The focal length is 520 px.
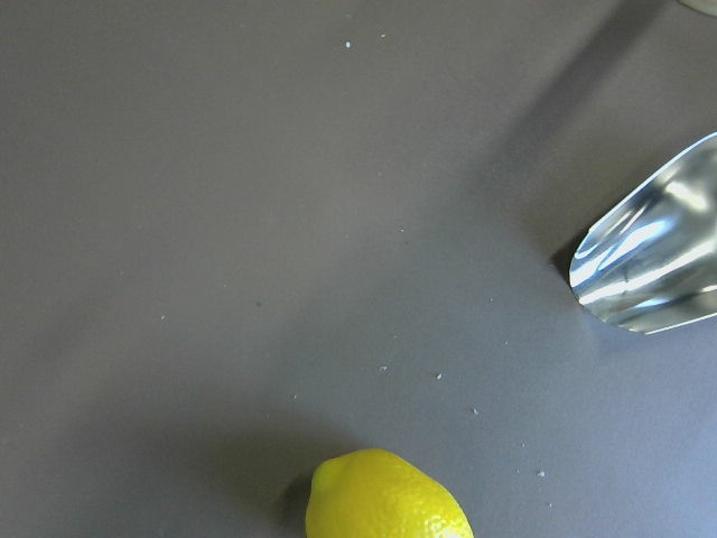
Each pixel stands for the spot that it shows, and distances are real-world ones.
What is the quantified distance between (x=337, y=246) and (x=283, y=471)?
0.127 m

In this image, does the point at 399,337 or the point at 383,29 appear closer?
the point at 399,337

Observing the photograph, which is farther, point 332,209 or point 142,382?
point 332,209

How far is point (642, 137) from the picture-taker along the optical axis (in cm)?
34.0

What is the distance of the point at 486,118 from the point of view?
0.325 meters

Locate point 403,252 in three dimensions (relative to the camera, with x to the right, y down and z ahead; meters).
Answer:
(0.026, -0.009, 0.305)

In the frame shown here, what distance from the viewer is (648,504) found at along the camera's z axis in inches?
12.05

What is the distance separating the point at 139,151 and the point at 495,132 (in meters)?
0.212

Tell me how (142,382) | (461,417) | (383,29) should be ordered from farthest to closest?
(383,29)
(461,417)
(142,382)

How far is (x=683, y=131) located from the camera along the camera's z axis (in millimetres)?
346

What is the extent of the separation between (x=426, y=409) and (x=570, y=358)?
94 millimetres

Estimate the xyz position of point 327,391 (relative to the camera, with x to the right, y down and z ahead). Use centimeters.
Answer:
(-1.8, 6.9, 28.8)

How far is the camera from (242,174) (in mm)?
297

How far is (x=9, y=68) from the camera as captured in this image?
28.4 cm

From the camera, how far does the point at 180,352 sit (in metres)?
0.279

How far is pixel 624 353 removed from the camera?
317 mm

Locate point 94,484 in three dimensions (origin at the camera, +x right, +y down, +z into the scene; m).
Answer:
(-0.135, 0.111, 0.264)

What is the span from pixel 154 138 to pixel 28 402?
6.07 inches

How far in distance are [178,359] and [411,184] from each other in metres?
0.166

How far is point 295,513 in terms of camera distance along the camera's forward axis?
27.7 cm

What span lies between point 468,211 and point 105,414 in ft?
0.759

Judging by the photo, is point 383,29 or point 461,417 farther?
point 383,29

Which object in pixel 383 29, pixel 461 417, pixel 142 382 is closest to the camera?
pixel 142 382
